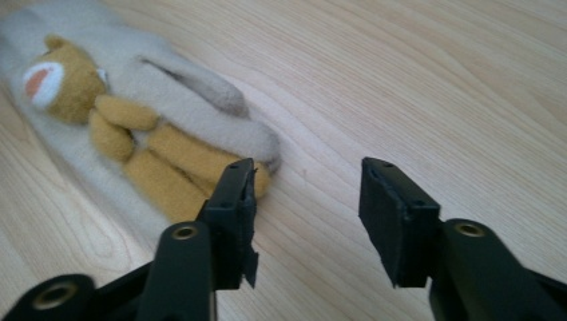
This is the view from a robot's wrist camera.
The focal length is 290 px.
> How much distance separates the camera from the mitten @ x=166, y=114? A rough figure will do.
15 cm
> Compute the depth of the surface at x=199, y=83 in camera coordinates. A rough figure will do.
16 cm
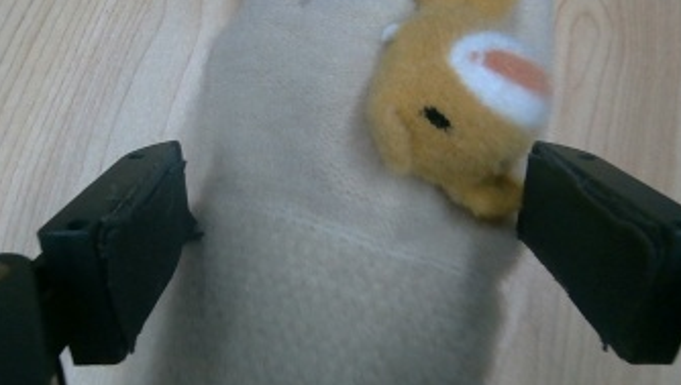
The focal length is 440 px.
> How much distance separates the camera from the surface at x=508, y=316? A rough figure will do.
13 cm
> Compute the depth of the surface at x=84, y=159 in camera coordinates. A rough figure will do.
13 cm
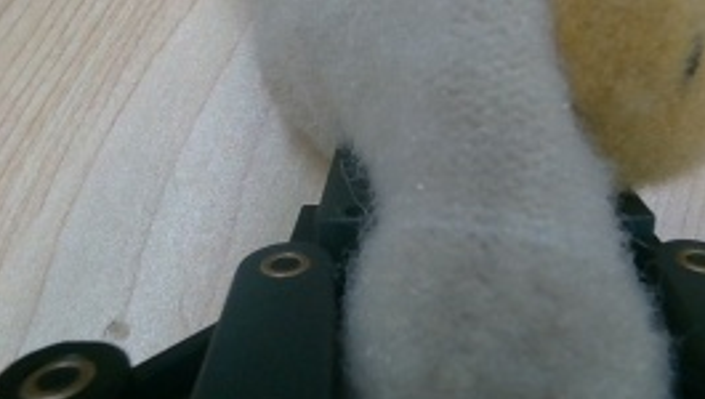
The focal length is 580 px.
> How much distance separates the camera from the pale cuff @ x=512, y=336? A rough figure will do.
6 cm
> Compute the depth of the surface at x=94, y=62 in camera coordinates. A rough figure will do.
13 cm
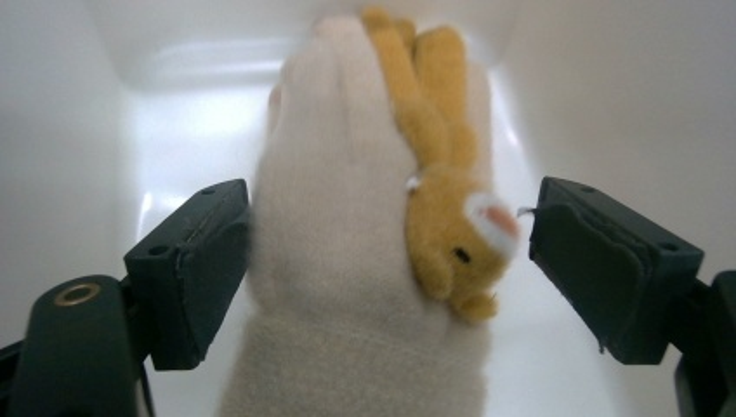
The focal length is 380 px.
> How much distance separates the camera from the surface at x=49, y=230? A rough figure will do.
14 cm
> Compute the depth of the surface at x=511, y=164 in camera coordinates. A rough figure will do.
19 cm
